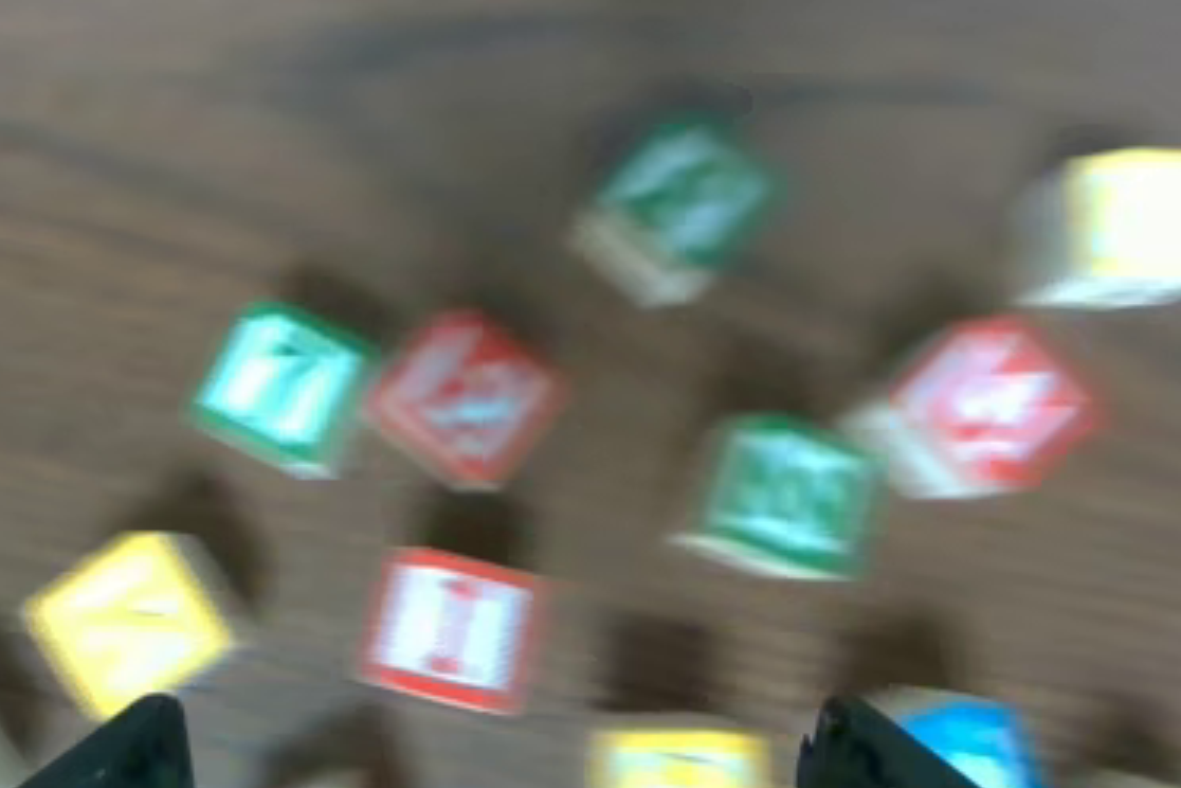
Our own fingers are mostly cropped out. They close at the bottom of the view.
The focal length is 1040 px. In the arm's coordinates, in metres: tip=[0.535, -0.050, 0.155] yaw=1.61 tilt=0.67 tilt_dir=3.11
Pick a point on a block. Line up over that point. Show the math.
Block: at (452, 646)
Spot straight below the gripper: (450, 678)
Gap right in the picture ≈ 0.000 m
Gap up in the picture ≈ 0.006 m
Picture right, in the arm's axes = (cos(yaw), sin(yaw)) = (cos(1.61), sin(1.61)) = (-0.039, 0.999)
Picture up, in the arm's axes = (-sin(yaw), cos(yaw)) = (-0.999, -0.039)
Move = gap right × picture right + gap up × picture up = 0.000 × (-0.039, 0.999) + 0.006 × (-0.999, -0.039) = (-0.006, 0.000) m
Goal = tip + move = (0.535, -0.050) + (-0.006, 0.000) = (0.529, -0.050) m
Distance to move = √((-0.006)² + 0.000²) = 0.006 m
Lined up to begin with (within 0.02 m)? 0.006 < 0.02, so yes
